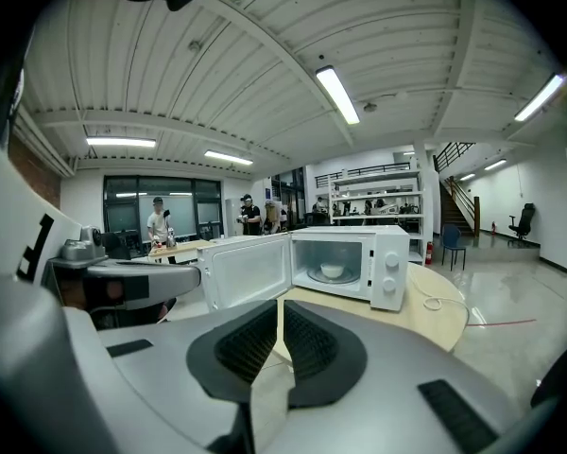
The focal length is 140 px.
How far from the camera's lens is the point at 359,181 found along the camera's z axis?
296.6cm

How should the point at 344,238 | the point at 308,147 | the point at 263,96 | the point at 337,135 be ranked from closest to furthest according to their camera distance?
the point at 344,238 → the point at 263,96 → the point at 337,135 → the point at 308,147

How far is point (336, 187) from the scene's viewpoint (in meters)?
3.385

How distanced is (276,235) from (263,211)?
537.3cm

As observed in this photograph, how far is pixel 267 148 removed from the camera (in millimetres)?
3378

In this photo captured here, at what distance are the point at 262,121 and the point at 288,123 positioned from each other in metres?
0.510

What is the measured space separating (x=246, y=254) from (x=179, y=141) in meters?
3.446

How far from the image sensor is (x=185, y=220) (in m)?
3.894

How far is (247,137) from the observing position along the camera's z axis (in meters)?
2.797

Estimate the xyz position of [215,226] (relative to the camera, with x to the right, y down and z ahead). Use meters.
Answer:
(-2.332, -0.018, 4.674)

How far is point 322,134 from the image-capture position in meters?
2.858

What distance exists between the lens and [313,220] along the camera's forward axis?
1607 millimetres

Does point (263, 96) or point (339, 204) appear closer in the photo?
point (263, 96)

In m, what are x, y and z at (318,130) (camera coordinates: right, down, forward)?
(0.757, -2.068, 2.676)

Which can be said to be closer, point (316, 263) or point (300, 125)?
point (316, 263)

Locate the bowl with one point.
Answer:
[332,271]

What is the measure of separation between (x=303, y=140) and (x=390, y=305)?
3618 millimetres

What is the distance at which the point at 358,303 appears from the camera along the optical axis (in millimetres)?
445
